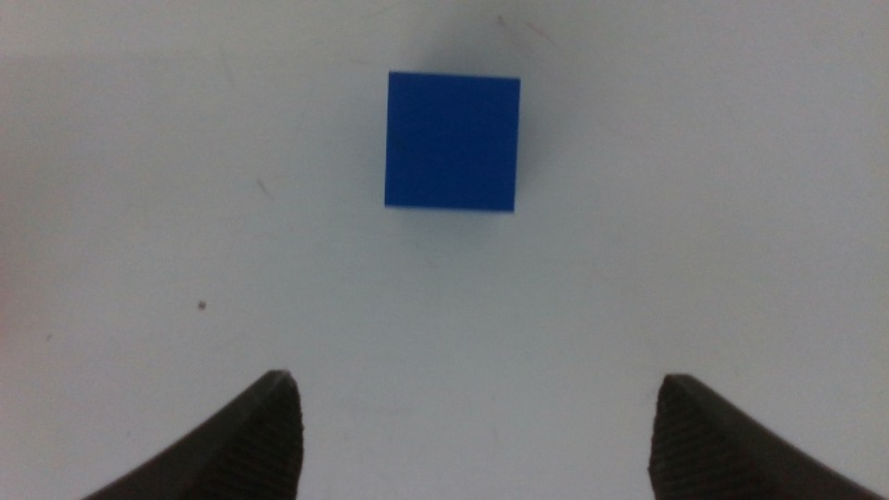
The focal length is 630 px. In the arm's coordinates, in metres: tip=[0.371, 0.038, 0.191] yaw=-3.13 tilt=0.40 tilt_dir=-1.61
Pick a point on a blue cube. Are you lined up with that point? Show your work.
Blue cube: pixel (452, 132)
Spot straight below the gripper: (450, 340)
Error right in the image ≈ -0.001 m
Error up in the image ≈ 0.082 m
Image right, in the arm's axes = (cos(yaw), sin(yaw)) = (cos(-3.13), sin(-3.13)) = (-1.000, -0.012)
Image up, in the arm's axes = (-sin(yaw), cos(yaw)) = (0.012, -1.000)
Move = error right × image right + error up × image up = -0.001 × (-1.000, -0.012) + 0.082 × (0.012, -1.000) = (0.002, -0.082) m
Goal = tip + move = (0.371, 0.038) + (0.002, -0.082) = (0.373, -0.044) m
Distance to move = √(0.002² + (-0.082)²) = 0.082 m
Lined up (within 0.02 m)? 0.082 ≥ 0.02, so no
